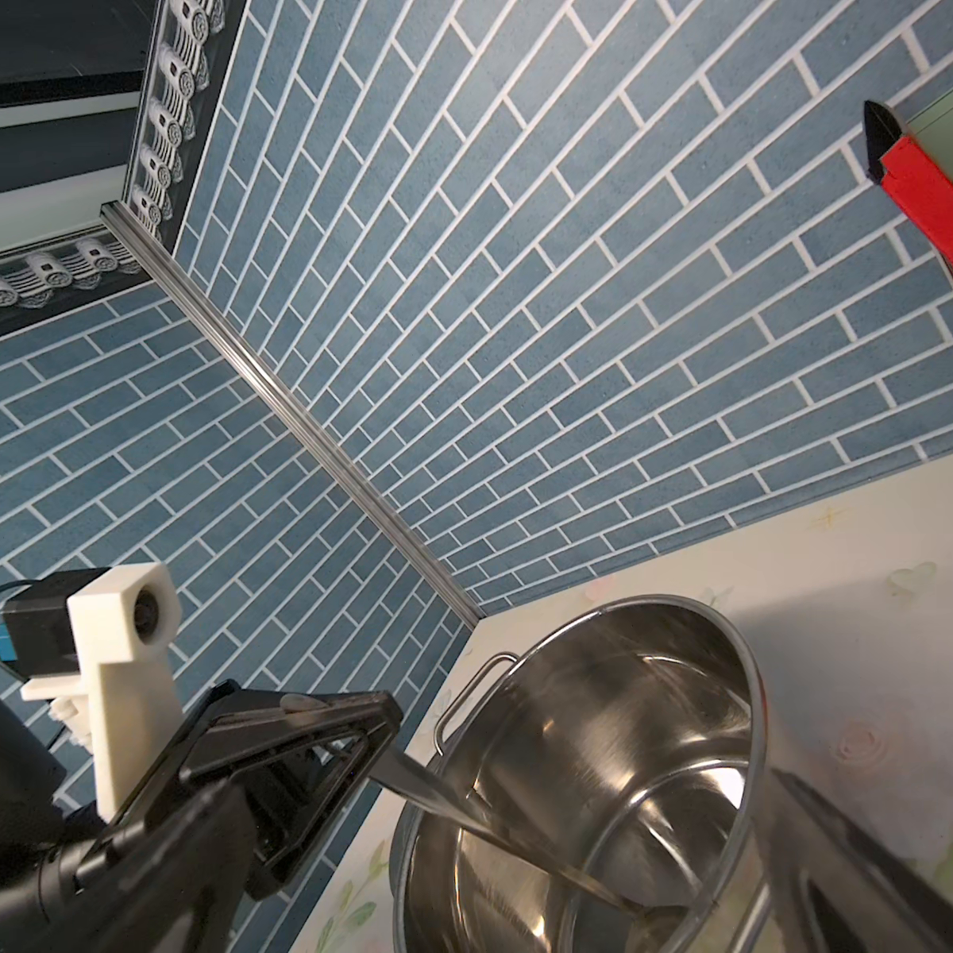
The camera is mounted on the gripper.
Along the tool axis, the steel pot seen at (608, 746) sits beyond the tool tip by 26.0 centimetres.
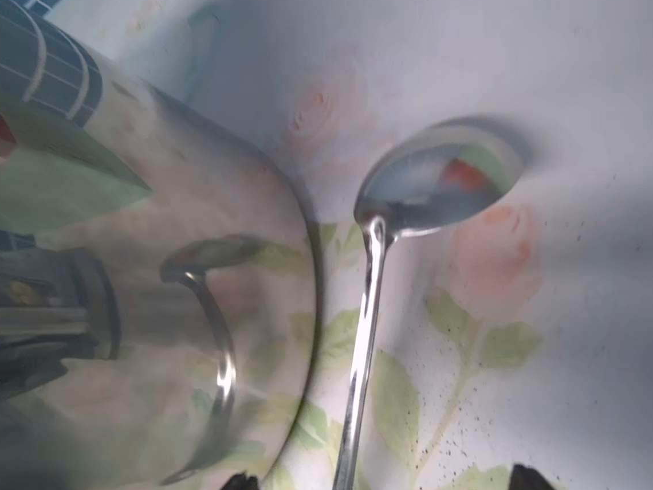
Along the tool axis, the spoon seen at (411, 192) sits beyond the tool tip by 9.5 centimetres.
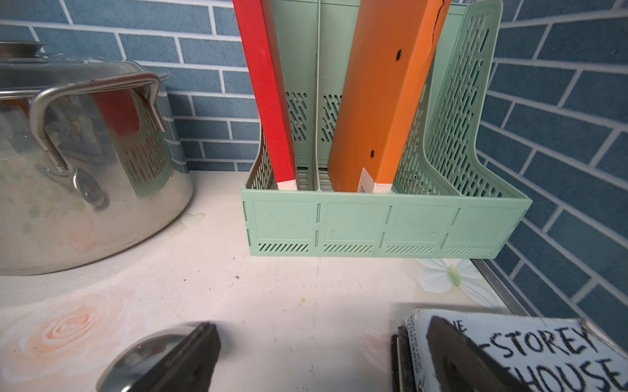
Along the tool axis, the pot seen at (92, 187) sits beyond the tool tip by 14.9 centimetres.
